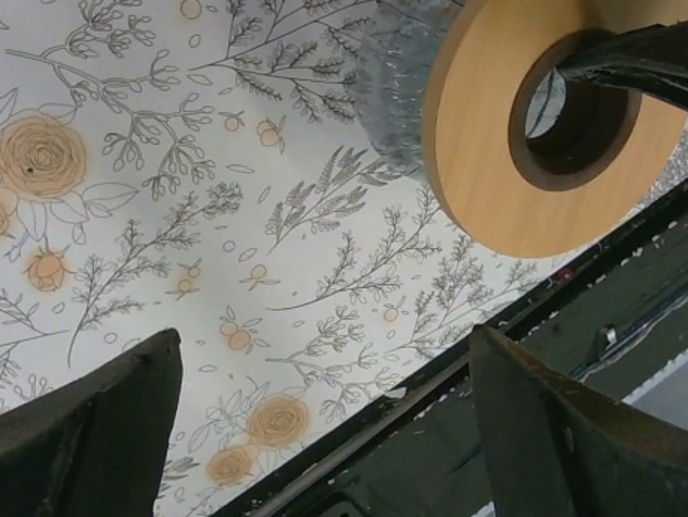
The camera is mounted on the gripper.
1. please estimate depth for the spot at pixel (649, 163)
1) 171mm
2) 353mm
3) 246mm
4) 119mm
3
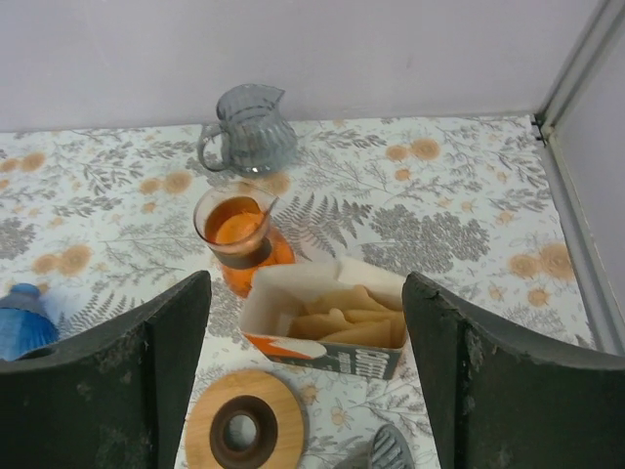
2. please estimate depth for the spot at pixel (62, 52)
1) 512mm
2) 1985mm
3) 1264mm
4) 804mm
1
